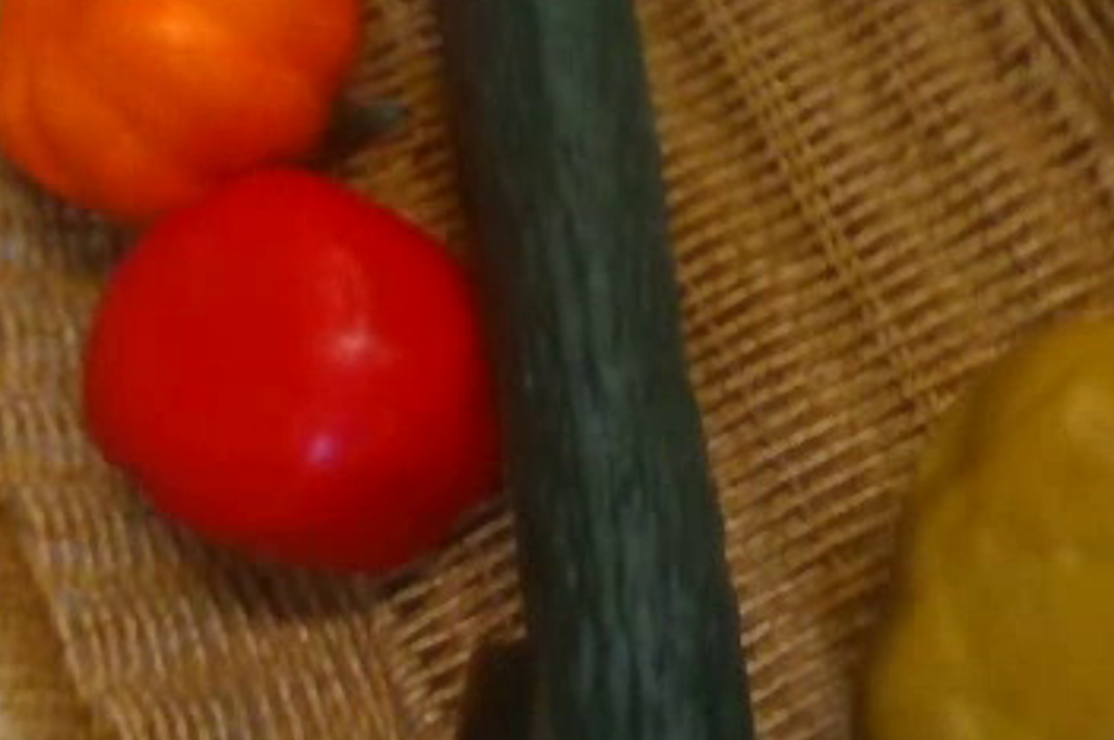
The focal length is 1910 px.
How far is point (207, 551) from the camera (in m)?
0.382
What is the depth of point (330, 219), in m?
0.340
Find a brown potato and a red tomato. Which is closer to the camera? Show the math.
Brown potato: pixel (1087, 599), depth ≈ 28.4 cm
Red tomato: pixel (289, 371), depth ≈ 32.8 cm
Depths: 28.4 < 32.8
Closer to the camera: brown potato
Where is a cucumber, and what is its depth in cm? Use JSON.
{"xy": [583, 330], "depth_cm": 32.6}
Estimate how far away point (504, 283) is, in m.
0.335
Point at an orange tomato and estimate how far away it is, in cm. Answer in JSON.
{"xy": [175, 14], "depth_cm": 34.7}
